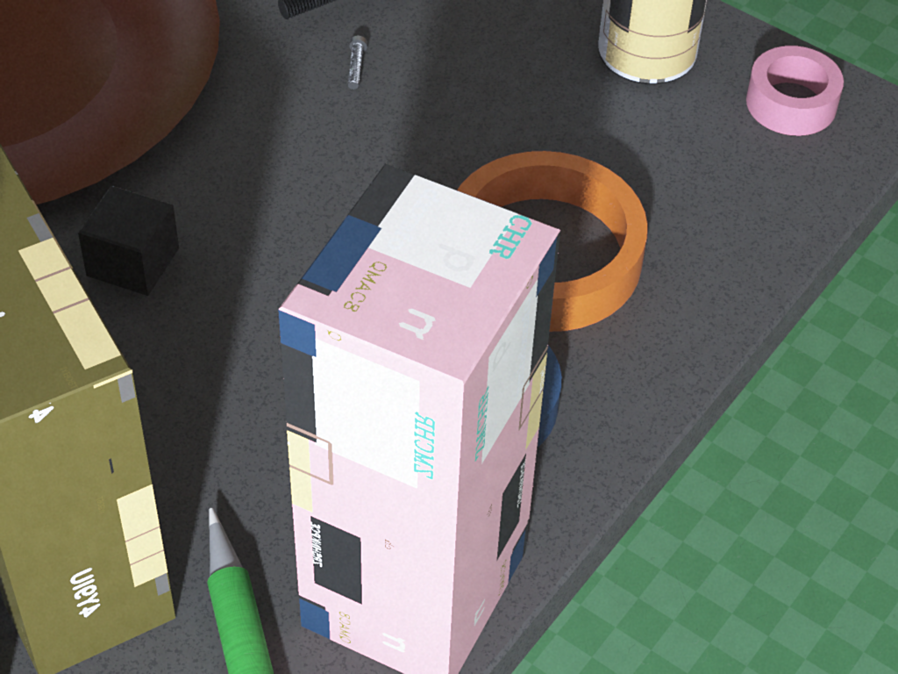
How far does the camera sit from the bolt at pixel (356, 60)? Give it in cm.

The bolt at pixel (356, 60) sits about 96.6cm away.

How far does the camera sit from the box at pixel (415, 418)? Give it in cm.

The box at pixel (415, 418) sits about 60.8cm away.

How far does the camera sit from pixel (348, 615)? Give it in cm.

Pixel (348, 615) sits about 73.2cm away.

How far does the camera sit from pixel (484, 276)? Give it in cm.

Pixel (484, 276) sits about 60.9cm away.

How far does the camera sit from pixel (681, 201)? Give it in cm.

Pixel (681, 201) sits about 91.8cm away.

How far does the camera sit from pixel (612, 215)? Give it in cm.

Pixel (612, 215) sits about 89.6cm away.

